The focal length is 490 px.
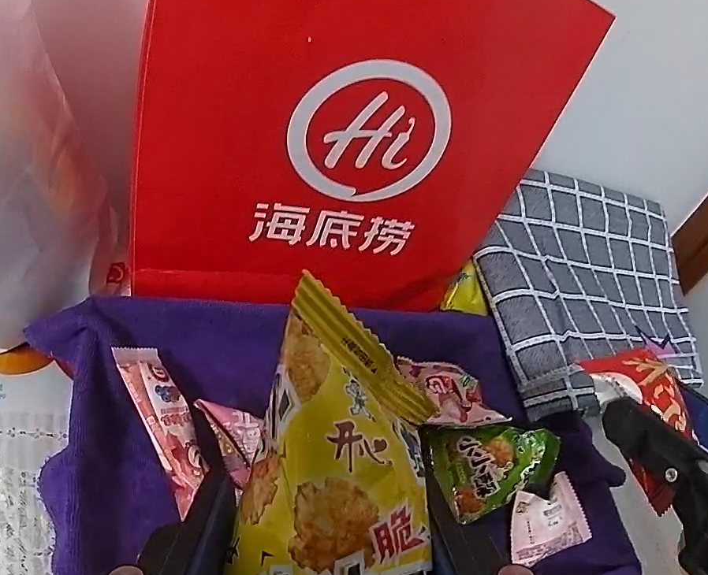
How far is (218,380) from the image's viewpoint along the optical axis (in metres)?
0.275

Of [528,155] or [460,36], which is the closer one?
[460,36]

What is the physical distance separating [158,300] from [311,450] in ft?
0.680

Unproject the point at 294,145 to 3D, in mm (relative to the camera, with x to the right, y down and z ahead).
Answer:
(-28, -70, 229)

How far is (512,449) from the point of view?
27.0 cm

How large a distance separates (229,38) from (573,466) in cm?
33.0

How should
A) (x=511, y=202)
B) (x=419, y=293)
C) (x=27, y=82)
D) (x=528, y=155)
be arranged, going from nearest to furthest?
(x=27, y=82) → (x=528, y=155) → (x=419, y=293) → (x=511, y=202)

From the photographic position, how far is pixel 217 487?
0.096 meters

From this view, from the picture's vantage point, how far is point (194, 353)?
27.4 cm

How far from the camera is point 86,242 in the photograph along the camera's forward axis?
0.252 metres

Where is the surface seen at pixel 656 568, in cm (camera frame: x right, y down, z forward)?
(25.6, 21.5, 29.0)

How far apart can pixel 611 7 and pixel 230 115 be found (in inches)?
13.24

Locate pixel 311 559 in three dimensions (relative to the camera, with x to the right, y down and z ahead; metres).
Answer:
(-0.007, 0.049, 0.078)

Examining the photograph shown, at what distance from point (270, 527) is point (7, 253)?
197 mm

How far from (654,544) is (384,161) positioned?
366mm

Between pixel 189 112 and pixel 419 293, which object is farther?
pixel 419 293

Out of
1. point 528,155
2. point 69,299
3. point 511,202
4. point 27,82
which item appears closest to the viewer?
point 27,82

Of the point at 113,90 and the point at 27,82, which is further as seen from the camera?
the point at 113,90

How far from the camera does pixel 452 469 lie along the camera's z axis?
283mm

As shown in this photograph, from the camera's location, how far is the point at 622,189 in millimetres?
504

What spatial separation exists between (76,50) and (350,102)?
0.596 feet

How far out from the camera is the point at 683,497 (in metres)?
0.122

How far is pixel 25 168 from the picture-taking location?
18.1cm
